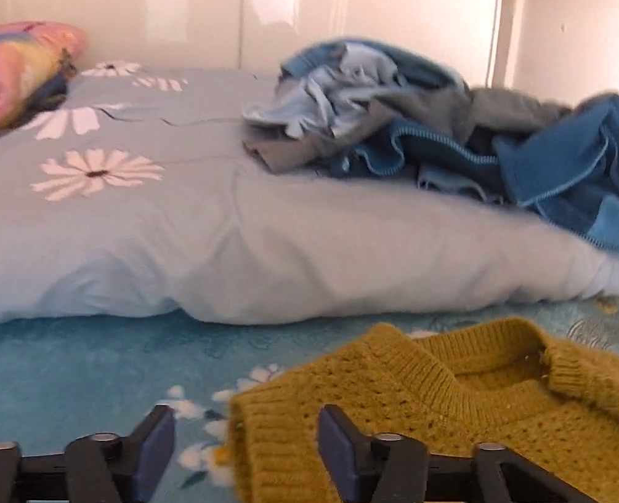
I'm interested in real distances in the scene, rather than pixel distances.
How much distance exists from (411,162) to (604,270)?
22.5 centimetres

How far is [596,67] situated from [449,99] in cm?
267.7

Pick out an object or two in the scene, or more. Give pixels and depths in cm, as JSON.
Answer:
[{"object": "smooth grey-blue daisy-print duvet", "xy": [130, 235], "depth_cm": 28.2}]

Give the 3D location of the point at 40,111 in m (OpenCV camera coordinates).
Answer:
(-0.579, -0.332, 0.868)

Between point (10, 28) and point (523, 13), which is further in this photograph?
point (523, 13)

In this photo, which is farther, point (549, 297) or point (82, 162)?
point (82, 162)

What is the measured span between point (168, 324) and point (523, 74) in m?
3.496

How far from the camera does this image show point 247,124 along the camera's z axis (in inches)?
22.96

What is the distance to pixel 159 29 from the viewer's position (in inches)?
55.12

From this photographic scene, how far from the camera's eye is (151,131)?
54.5 centimetres

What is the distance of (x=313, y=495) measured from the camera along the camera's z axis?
0.192m

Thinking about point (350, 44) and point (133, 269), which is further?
point (350, 44)

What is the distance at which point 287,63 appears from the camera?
0.476m

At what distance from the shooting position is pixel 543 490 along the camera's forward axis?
76 millimetres

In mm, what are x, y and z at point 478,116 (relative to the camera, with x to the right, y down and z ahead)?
(184, -148, 461)

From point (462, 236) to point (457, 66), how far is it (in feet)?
5.343

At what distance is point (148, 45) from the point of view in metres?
1.414

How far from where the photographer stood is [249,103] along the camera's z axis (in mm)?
744
